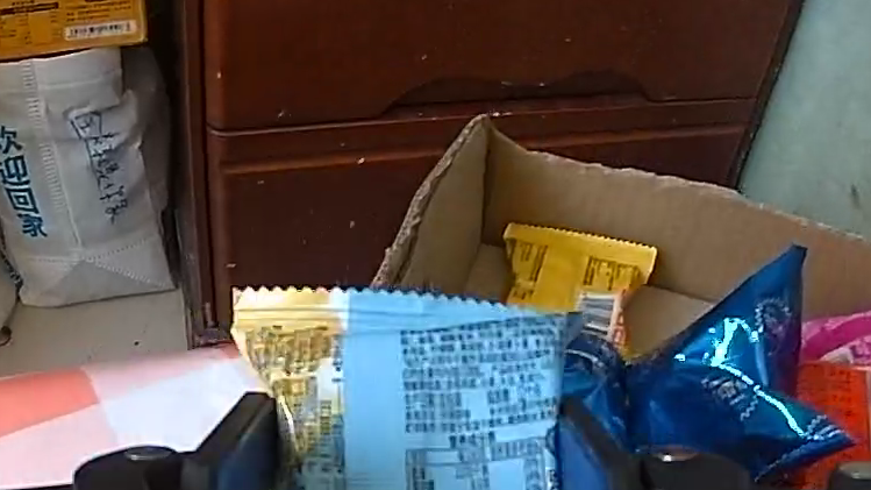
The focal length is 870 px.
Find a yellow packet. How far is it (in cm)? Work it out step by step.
Location: (577, 267)
Endpoints: (506, 246), (629, 294)
Apparent size = sqrt((629 - 506)^2 + (294 - 246)^2) = 132 px
Physical size: about 5.8 cm
Depth = focal length * physical size / apparent size = 870 * 5.8 / 132 = 38.2 cm
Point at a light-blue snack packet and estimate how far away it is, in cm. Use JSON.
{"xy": [426, 453], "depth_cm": 13.3}
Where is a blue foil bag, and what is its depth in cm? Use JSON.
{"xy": [728, 383], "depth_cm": 24.2}
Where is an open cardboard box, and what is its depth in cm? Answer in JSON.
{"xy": [716, 208], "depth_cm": 36.6}
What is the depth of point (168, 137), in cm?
71.6
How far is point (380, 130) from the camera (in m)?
0.570
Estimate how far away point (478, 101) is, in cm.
58.1
